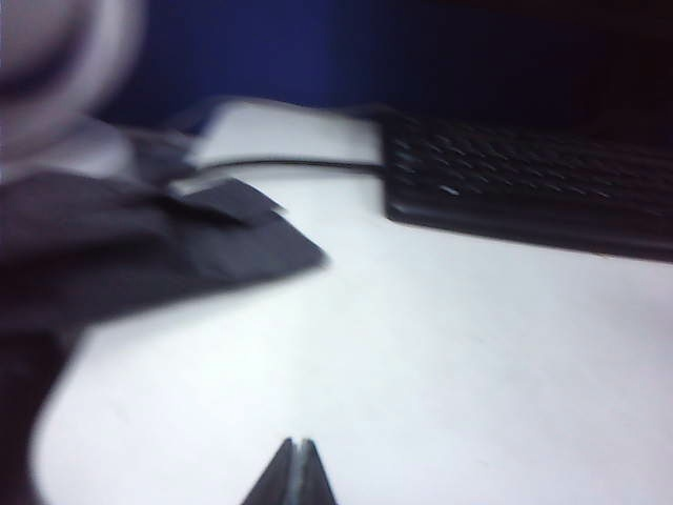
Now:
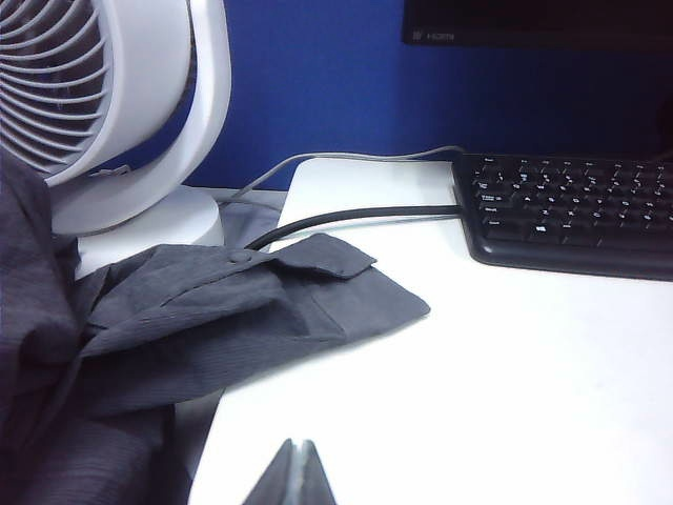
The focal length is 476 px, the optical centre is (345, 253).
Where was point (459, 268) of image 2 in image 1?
[368, 225]
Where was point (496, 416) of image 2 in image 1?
[370, 362]
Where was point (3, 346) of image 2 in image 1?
out of view
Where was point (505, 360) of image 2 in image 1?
[391, 312]
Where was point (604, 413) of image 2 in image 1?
[472, 366]
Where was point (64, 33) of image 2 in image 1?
out of view
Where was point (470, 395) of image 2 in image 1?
[349, 342]
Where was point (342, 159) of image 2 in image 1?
[275, 109]
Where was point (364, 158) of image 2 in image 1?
[298, 110]
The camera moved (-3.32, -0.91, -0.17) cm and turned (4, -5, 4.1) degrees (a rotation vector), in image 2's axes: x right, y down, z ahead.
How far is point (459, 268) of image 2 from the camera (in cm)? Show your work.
In image 1: (368, 225)
Lens distortion: small
With the camera's turn undone = (368, 225) rotated by (-4, 5, -4.1) degrees = (409, 255)
Disparity in x = 409 - 459 = -50 px
Pixels from centre = 409 - 345 = 64 px
Depth = (focal length * move right - pixels from centre * move ahead) / disparity = (476 * (-3.32) - 64 * (-0.17)) / (-50) = (-1580.32 - (-10.88)) / (-50) = -1569.44 / (-50) = 31.4 cm
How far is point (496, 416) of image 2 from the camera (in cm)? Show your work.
In image 1: (370, 362)
Lens distortion: small
With the camera's turn undone = (370, 362) rotated by (-4, 5, -4.1) degrees = (422, 395)
Disparity in x = 422 - 496 = -74 px
Pixels from centre = 422 - 345 = 77 px
Depth = (focal length * move right - pixels from centre * move ahead) / disparity = (476 * (-3.32) - 77 * (-0.17)) / (-74) = (-1580.32 - (-13.09)) / (-74) = -1567.23 / (-74) = 21.2 cm
